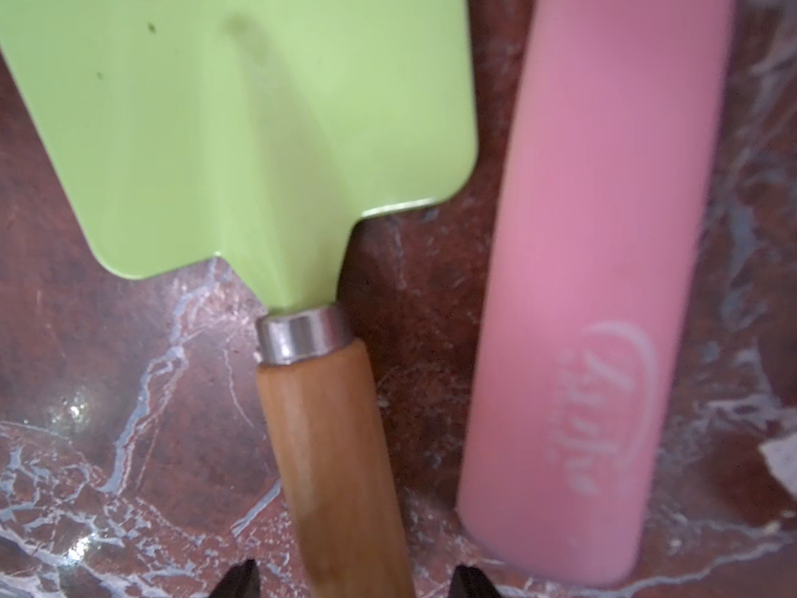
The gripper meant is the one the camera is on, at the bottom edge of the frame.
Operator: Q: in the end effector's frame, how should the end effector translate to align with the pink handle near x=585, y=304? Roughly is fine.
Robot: 1 inch to the right, 3 inches up
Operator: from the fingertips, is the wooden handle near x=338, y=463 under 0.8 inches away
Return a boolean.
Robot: False
